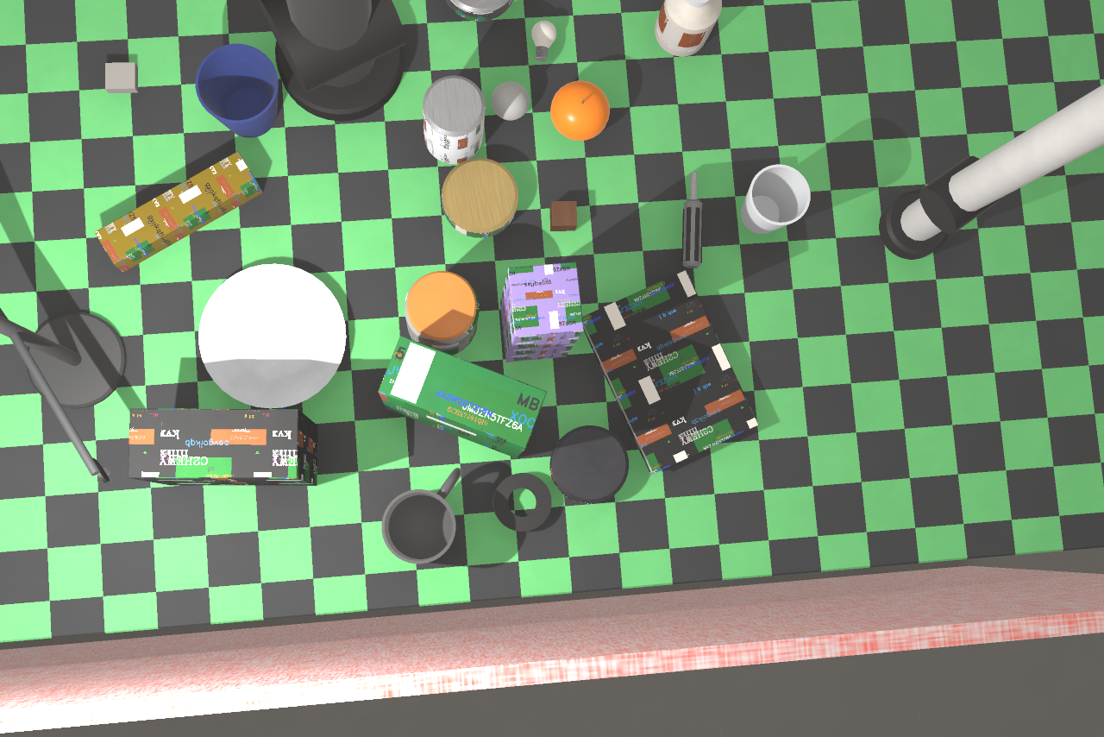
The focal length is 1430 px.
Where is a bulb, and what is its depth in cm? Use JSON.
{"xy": [542, 39], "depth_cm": 161.9}
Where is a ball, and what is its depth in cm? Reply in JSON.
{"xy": [510, 101], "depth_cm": 159.0}
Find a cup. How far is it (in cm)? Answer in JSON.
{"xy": [774, 199], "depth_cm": 163.5}
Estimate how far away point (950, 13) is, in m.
1.685
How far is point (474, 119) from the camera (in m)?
1.503
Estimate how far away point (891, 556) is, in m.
1.606
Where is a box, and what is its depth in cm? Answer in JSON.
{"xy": [541, 311], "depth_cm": 139.2}
